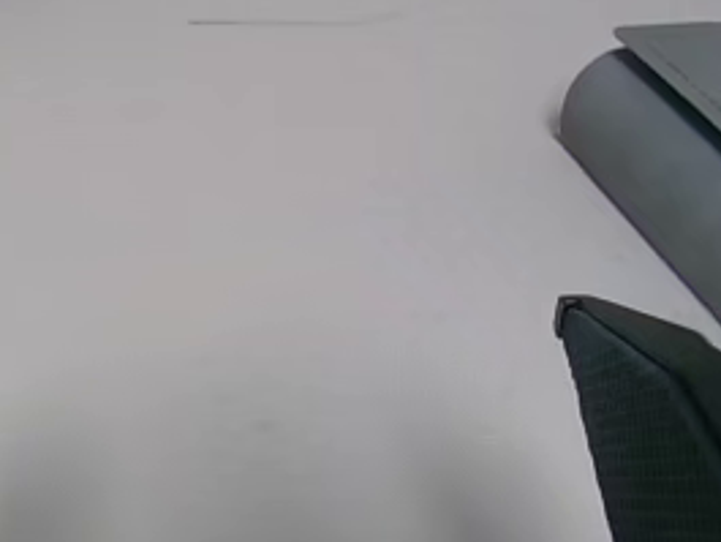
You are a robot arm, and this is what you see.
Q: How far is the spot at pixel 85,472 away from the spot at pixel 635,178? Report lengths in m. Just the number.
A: 0.157
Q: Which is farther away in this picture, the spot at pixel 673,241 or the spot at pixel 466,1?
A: spot at pixel 466,1
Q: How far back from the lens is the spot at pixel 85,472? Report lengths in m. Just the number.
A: 0.198
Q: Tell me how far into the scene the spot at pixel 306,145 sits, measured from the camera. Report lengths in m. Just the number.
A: 0.291
